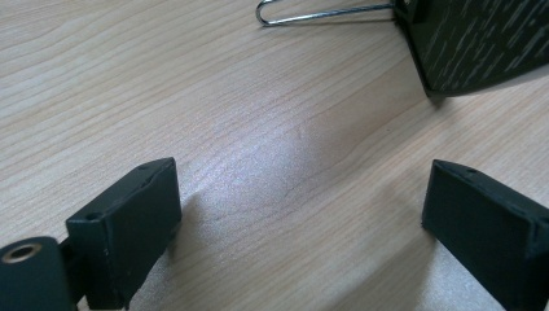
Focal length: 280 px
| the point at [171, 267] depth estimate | 91 millimetres. |
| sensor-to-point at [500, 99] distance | 120 millimetres. |
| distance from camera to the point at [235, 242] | 94 millimetres. |
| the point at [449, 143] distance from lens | 110 millimetres. |
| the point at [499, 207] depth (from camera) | 62 millimetres. |
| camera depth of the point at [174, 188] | 84 millimetres. |
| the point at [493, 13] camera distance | 79 millimetres. |
